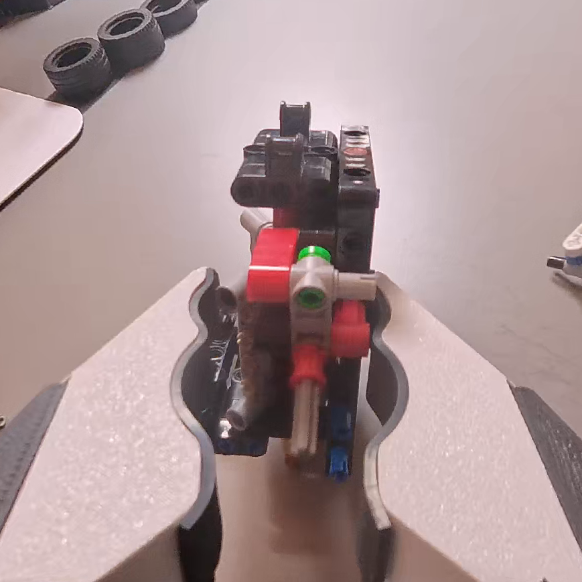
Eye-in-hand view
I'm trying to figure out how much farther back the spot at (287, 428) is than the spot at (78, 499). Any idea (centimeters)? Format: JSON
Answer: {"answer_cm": 6.1}
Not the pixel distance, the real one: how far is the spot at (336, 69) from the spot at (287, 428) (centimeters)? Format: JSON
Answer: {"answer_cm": 27.2}
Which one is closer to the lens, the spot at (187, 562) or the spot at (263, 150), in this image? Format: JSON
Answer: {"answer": "spot at (187, 562)"}
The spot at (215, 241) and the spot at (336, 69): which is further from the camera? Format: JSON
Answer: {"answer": "spot at (336, 69)"}
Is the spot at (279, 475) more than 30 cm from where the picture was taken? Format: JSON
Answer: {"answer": false}
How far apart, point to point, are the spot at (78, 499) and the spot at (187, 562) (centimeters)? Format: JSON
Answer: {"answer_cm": 1.7}
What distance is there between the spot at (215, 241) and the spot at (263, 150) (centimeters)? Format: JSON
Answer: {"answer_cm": 14.8}
